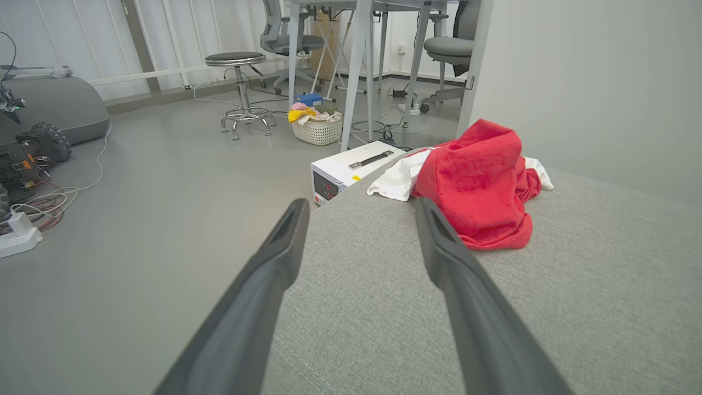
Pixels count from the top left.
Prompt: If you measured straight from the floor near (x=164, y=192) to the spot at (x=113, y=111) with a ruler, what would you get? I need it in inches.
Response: 67.8 in

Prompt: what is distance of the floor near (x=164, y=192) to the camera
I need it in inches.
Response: 46.2 in

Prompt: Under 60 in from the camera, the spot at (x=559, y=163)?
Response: yes

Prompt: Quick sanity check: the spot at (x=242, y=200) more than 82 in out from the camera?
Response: no

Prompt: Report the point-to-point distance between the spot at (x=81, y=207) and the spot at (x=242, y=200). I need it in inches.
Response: 28.3 in

